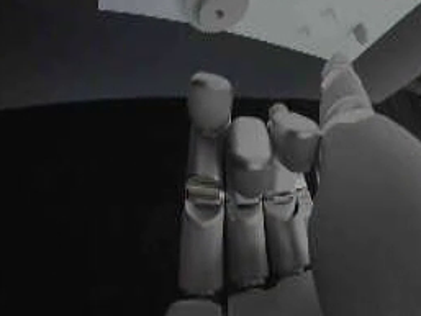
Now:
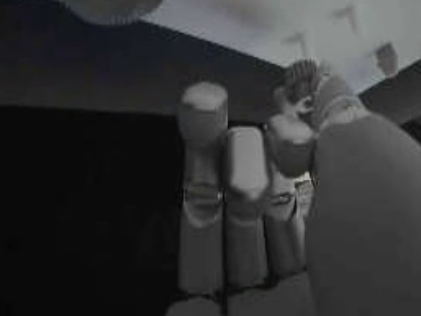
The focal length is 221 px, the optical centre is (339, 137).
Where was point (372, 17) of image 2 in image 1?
[345, 10]
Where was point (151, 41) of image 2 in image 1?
[220, 43]
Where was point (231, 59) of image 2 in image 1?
[264, 50]
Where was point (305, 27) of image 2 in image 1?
[307, 23]
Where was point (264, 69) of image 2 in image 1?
[283, 54]
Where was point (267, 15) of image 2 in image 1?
[286, 20]
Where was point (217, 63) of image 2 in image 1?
[255, 53]
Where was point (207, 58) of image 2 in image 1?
[250, 50]
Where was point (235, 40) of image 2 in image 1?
[268, 37]
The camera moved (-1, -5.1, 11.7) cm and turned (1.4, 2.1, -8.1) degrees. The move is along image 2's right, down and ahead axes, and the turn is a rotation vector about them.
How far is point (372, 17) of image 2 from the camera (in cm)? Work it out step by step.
In image 1: (345, 10)
Lens distortion: too large to triangulate
Depth by eye ≈ 16.5 cm
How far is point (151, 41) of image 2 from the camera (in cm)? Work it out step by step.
In image 1: (220, 43)
Lens distortion: too large to triangulate
Depth by eye ≈ 11.0 cm
